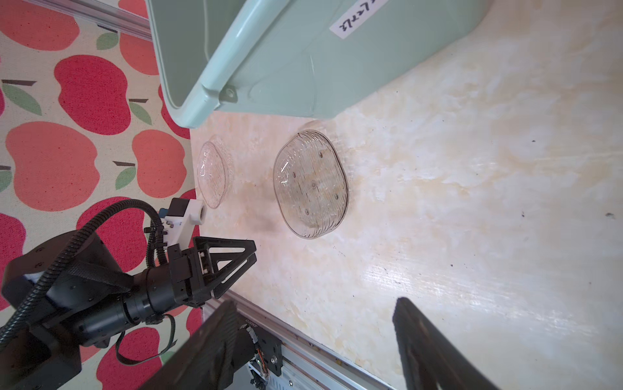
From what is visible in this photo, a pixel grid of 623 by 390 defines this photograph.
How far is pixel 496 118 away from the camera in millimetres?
193

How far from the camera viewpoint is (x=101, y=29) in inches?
22.50

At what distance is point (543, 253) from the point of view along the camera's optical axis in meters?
0.181

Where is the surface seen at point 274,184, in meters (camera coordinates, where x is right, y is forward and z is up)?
(-0.075, 0.404, 0.003)

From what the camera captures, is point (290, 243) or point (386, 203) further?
point (290, 243)

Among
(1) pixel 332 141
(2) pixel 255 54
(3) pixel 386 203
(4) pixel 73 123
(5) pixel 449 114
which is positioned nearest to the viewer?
(2) pixel 255 54

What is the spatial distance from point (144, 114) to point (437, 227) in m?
0.778

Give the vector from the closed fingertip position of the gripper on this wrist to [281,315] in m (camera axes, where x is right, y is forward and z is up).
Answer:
(-0.065, 0.335, -0.187)

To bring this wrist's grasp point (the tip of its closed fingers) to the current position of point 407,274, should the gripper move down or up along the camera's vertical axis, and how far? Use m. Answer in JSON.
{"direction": "down", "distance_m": 0.047}

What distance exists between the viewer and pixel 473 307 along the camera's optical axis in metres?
0.217

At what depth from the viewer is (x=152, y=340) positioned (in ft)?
2.036

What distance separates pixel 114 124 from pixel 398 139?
71.8 cm

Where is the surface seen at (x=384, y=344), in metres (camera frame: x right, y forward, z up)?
(0.091, 0.286, -0.194)

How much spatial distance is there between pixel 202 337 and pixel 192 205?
0.304m

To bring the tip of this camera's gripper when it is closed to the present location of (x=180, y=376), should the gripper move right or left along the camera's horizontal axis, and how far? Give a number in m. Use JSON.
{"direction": "left", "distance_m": 0.035}

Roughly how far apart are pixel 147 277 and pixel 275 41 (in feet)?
0.987

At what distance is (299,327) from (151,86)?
0.737 m

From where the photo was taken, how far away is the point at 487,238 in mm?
204

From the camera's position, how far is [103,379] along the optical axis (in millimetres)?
544

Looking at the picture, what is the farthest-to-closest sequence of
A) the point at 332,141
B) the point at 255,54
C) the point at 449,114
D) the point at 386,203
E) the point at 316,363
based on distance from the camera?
the point at 316,363 > the point at 332,141 > the point at 386,203 > the point at 449,114 > the point at 255,54

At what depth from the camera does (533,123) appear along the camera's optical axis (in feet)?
0.583

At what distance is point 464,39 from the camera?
20.2 cm

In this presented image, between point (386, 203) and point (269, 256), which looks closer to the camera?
point (386, 203)

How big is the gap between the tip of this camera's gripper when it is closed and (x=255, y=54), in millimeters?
133

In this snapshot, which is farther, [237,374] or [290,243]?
[237,374]

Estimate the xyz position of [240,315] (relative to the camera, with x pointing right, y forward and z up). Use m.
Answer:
(-0.181, 0.533, -0.296)

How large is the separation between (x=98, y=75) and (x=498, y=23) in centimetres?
82.1
